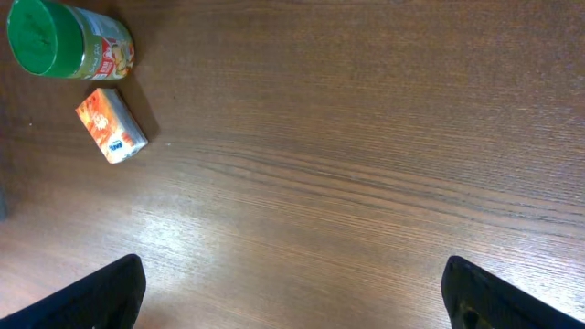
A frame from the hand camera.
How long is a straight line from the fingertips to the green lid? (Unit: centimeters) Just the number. 30.4
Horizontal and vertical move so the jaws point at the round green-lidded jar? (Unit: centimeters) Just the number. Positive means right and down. -19.6, -6.1
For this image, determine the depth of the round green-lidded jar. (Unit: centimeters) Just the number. 25.9
